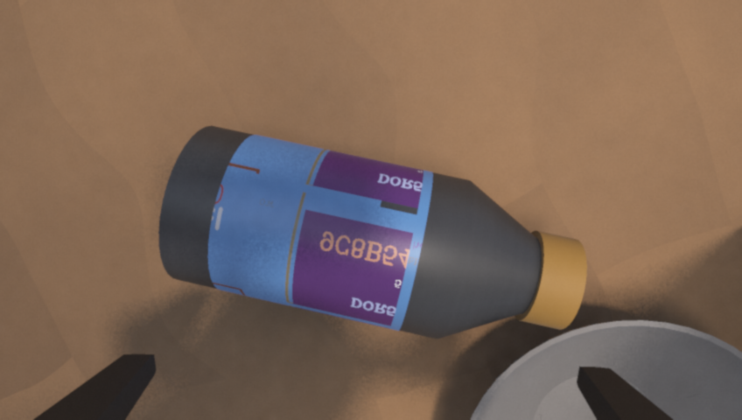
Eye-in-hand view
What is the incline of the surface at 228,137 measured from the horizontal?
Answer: Approx. 68 degrees.
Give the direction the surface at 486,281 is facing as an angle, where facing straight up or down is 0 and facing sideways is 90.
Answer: Approx. 29 degrees.
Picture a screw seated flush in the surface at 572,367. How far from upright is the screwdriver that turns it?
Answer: Approx. 34 degrees.
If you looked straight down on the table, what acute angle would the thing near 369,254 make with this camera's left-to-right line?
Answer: Approx. 12 degrees.
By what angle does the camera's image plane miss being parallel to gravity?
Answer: Approx. 81 degrees.
